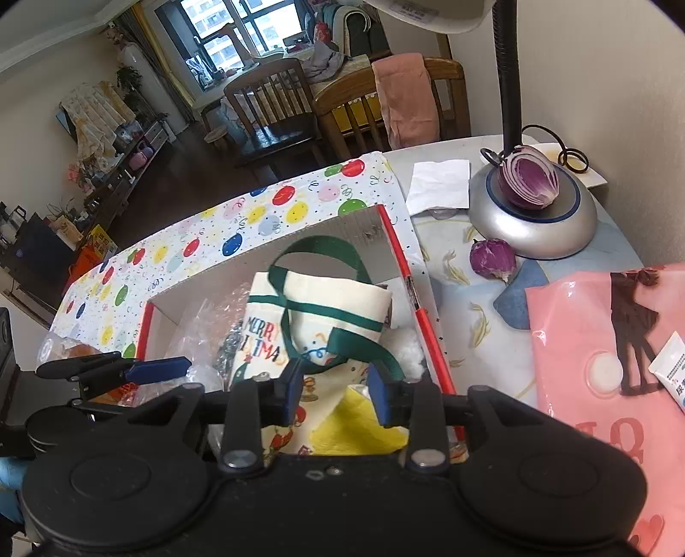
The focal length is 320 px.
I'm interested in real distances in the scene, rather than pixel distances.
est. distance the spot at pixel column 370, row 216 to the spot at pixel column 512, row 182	16 cm.
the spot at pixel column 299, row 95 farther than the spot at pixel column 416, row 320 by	128 cm.
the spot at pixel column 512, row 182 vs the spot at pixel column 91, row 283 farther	The spot at pixel column 91, row 283.
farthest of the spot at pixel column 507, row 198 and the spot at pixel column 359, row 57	The spot at pixel column 359, row 57.
